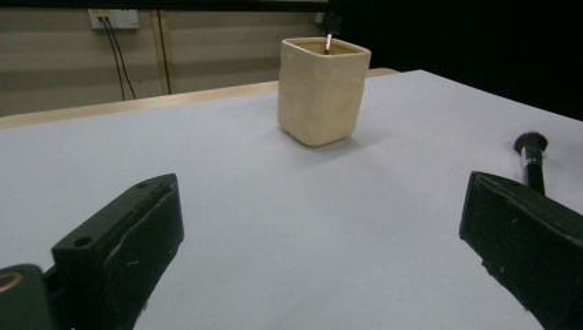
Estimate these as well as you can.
[request] Tell me the distance from the camera to the point at [4, 145]. In inches, please. Roughly is fine. Digits only.
[reply] 12
[request] Depth reading at the point at [123, 157] in inches? Roughly is fine. Digits only.
[reply] 12
[request] The point at [278, 234] — depth in inches? Roughly is fine. Digits only.
[reply] 9
[request] From the camera, how far is the point at [453, 59] in inches? Roughly is fine. Digits only.
[reply] 45
[request] Which has the larger distance to the camera, the point at [349, 316] or the point at [470, 33]?
[reply] point at [470, 33]
[request] What depth would a depth sensor at the camera report for the point at [501, 69] in inches? Roughly is fine. Digits only.
[reply] 40
[request] distance from the point at [501, 69] to the point at [349, 316] in inches? Roughly is fine. Digits only.
[reply] 45
